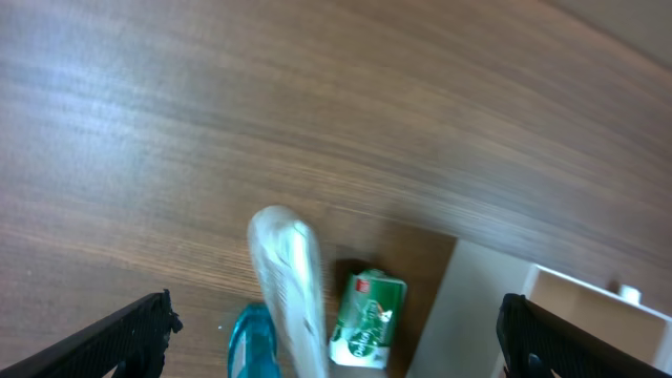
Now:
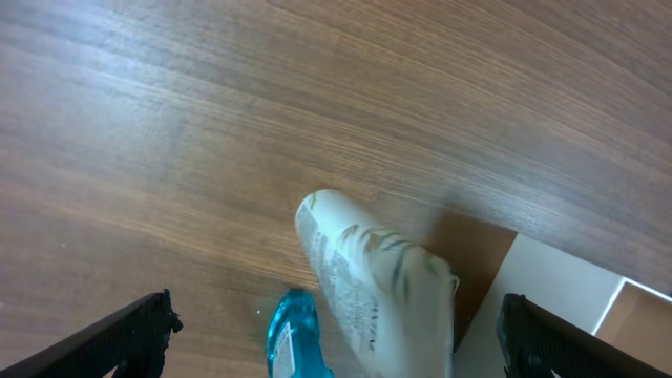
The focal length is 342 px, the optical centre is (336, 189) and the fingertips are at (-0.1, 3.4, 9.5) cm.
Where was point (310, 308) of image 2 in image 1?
[267, 318]
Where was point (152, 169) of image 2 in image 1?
[115, 197]
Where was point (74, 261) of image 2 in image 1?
[39, 288]
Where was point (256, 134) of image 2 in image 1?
[211, 162]
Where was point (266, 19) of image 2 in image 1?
[215, 63]
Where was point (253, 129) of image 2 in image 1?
[208, 157]
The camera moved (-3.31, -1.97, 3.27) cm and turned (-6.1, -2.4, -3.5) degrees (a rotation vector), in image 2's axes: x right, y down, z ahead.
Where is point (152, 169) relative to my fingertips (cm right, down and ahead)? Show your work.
Same point in image 1: (115, 197)
Lens distortion: small
Without the rotation = (115, 197) rotated by (6.1, 2.4, 3.5) degrees = (135, 148)
Parallax in y = 148 - 169 = -21 px
Pixels from centre = 148 - 189 = -41 px
Depth = (focal length * move down - pixels from centre * move ahead) / parallax = (342 * (-1.97) - (-41) * 3.27) / (-21) = (-673.74 - (-134.07)) / (-21) = -539.67 / (-21) = 25.7 cm
Right of the camera = (x - centre x) * depth / focal length = (152 - 336) * 25.7 / 342 = -13.8 cm
Down from the camera = (y - centre y) * depth / focal length = (169 - 189) * 25.7 / 342 = -1.5 cm
From the fingertips = (right, down, depth) - fingertips = (-13.8, -1.5, 25.7) - (-0.1, 3.4, 9.5) = (-13.7, -4.9, 16.2) cm
If I closed now, would that point be between the fingertips? no
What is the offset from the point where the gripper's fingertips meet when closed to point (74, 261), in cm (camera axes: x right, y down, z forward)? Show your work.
Same point in image 1: (39, 288)
Lens distortion: small
Without the rotation = (39, 288) rotated by (6.1, 2.4, 3.5) degrees = (65, 230)
Parallax in y = 230 - 261 = -31 px
Pixels from centre = 230 - 189 = 41 px
Depth = (focal length * move down - pixels from centre * move ahead) / parallax = (342 * (-1.97) - 41 * 3.27) / (-31) = (-673.74 - 134.07) / (-31) = -807.81 / (-31) = 26.1 cm
Right of the camera: about -20.3 cm
Down from the camera: about 5.6 cm
From the fingertips = (right, down, depth) - fingertips = (-20.3, 5.6, 26.1) - (-0.1, 3.4, 9.5) = (-20.2, 2.2, 16.6) cm
If I closed now, would that point be between the fingertips? no
